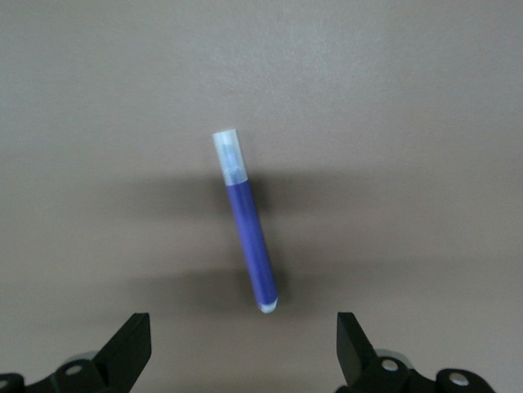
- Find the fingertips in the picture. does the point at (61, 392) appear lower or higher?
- lower
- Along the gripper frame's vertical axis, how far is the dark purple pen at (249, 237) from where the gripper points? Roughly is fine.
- 3 centimeters up
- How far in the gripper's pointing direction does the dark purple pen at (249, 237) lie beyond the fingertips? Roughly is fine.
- roughly 6 centimeters
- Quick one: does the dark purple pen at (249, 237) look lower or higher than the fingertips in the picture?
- higher
